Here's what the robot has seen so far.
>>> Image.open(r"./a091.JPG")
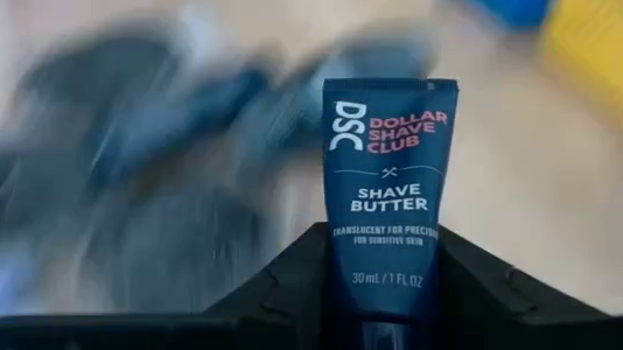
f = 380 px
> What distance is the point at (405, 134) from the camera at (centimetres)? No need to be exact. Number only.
8
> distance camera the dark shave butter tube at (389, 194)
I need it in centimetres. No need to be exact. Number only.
8
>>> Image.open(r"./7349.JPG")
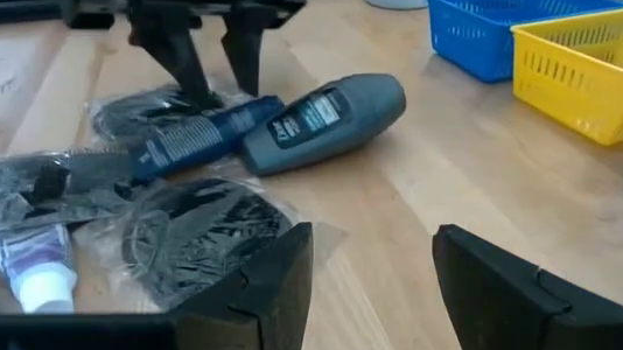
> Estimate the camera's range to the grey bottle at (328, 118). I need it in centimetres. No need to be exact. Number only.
23
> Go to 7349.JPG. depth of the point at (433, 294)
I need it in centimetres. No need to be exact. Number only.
17
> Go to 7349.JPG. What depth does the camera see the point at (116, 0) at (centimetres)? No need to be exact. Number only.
25
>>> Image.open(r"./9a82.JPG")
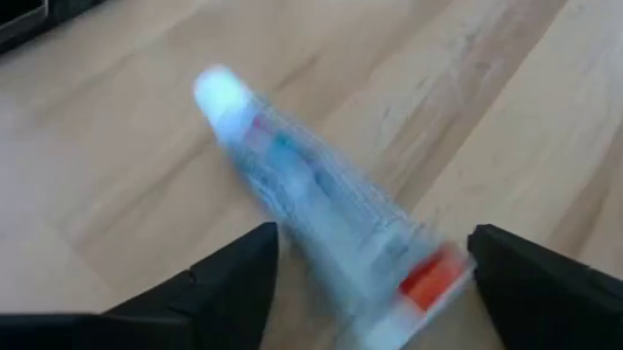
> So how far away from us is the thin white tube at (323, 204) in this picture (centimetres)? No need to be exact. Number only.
10
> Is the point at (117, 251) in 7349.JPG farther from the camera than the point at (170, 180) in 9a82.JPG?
Yes.
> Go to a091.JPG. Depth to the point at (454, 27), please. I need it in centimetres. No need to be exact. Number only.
30
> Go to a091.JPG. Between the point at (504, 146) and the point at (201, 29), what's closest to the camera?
point at (504, 146)
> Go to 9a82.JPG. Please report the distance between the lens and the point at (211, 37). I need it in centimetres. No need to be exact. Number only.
18
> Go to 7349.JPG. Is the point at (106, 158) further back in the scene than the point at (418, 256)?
Yes.
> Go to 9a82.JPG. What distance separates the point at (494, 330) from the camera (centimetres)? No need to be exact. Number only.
10
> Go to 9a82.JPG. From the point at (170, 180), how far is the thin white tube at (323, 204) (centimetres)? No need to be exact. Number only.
6
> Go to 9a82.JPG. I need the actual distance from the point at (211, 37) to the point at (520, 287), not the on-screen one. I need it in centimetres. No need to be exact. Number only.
16
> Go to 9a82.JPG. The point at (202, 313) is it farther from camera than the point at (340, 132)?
No.
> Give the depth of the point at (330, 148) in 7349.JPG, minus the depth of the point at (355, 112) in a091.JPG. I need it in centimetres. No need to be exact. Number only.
15
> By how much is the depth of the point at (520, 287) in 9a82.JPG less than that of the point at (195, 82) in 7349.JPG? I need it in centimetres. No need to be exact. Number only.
20
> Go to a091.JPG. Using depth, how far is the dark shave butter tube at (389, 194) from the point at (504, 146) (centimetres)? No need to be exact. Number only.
18
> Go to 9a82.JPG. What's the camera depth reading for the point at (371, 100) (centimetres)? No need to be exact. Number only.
15
